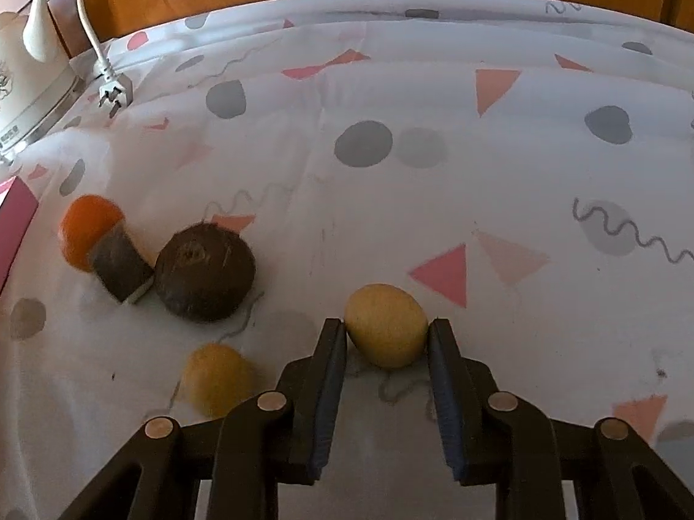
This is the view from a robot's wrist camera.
Operator: Depth reading at the patterned cloth? Answer in a sentence.
Robot: The camera is separated from the patterned cloth by 167 millimetres.
Operator: Quick check: width of the small yellow fruit? Tell me briefly.
Robot: The width of the small yellow fruit is 24 millimetres.
Operator: Estimate depth: the small yellow fruit. Answer in a sentence.
Robot: The small yellow fruit has a depth from the camera of 110 millimetres.
Operator: How far is the small yellow fruit located at (386, 323) located from the patterned cloth located at (517, 182)? Answer in a sentence.
Robot: The segment joining the small yellow fruit and the patterned cloth has a length of 97 millimetres.
